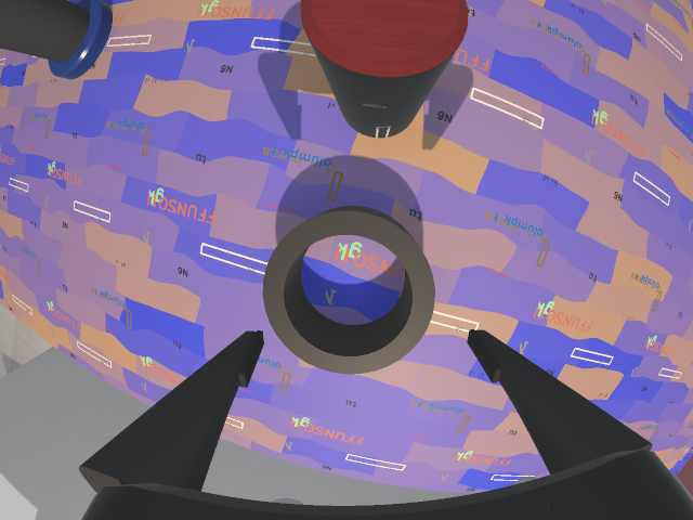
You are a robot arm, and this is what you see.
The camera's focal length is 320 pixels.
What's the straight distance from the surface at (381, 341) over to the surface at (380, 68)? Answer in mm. 160 mm.
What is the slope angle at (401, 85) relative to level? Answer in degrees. 90°.
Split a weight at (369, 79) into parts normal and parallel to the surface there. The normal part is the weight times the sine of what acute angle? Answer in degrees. 1°.
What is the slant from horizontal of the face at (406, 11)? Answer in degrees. 0°.
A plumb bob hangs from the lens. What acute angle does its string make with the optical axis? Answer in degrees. 14°.
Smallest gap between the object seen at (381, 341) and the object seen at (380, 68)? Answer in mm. 48 mm.
